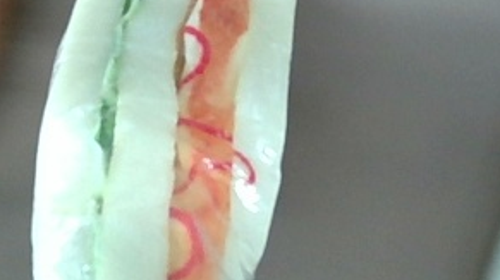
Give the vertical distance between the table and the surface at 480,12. 0.0 in.
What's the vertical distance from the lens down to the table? 11.4 in.
